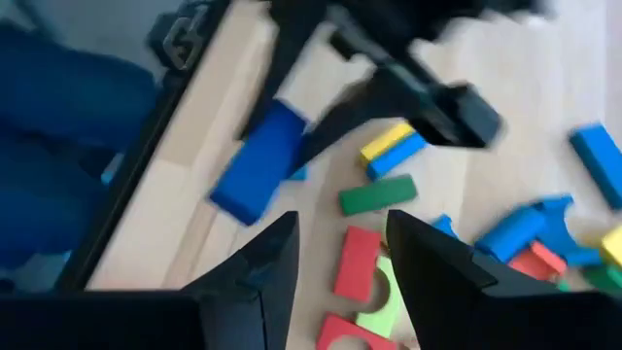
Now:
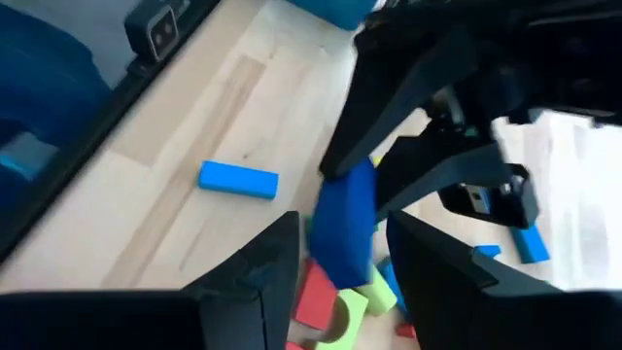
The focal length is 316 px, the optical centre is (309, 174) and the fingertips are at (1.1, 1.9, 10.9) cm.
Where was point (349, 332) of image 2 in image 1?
[390, 302]
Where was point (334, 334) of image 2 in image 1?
[377, 305]
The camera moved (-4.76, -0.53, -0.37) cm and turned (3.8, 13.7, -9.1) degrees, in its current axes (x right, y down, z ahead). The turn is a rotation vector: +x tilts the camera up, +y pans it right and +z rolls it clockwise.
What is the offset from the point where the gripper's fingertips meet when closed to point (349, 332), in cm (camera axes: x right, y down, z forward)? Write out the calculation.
Same point in image 1: (390, 302)
Lens distortion: small
With the camera's turn undone = (390, 302) rotated by (-3.8, -13.7, 9.1) degrees = (291, 329)
Disparity in x = 291 − 349 = -58 px
Pixels from centre = 291 − 309 = -18 px
Depth = (focal length × move right − pixels from centre × move ahead) ÷ disparity = (316 × (-4.76) − (-18) × (-0.37)) ÷ (-58) = (-1504.16 − 6.66) ÷ (-58) = -1510.82 ÷ (-58) = 26.0 cm
Right of the camera = (x − centre x) × depth ÷ focal length = (349 − 309) × 26.0 ÷ 316 = 3.3 cm
Down from the camera = (y − centre y) × depth ÷ focal length = (332 − 174) × 26.0 ÷ 316 = 13.0 cm
Offset = (right, down, depth) − fingertips = (3.3, 13.0, 26.0) − (1.1, 1.9, 10.9) = (2.2, 11.1, 15.1) cm
If I closed now, would that point be between the fingertips? no
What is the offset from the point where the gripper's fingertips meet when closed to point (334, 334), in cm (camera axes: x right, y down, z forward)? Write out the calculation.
Same point in image 1: (377, 305)
Lens distortion: small
With the camera's turn undone = (377, 305) rotated by (-3.8, -13.7, 9.1) degrees = (278, 331)
Disparity in x = 278 − 334 = -56 px
Pixels from centre = 278 − 309 = -31 px
Depth = (focal length × move right − pixels from centre × move ahead) ÷ disparity = (316 × (-4.76) − (-31) × (-0.37)) ÷ (-56) = (-1504.16 − 11.47) ÷ (-56) = -1515.63 ÷ (-56) = 27.1 cm
Right of the camera = (x − centre x) × depth ÷ focal length = (334 − 309) × 27.1 ÷ 316 = 2.1 cm
Down from the camera = (y − centre y) × depth ÷ focal length = (334 − 174) × 27.1 ÷ 316 = 13.7 cm
Offset = (right, down, depth) − fingertips = (2.1, 13.7, 27.1) − (1.1, 1.9, 10.9) = (1.0, 11.8, 16.2) cm
If I closed now, would that point be between the fingertips? no
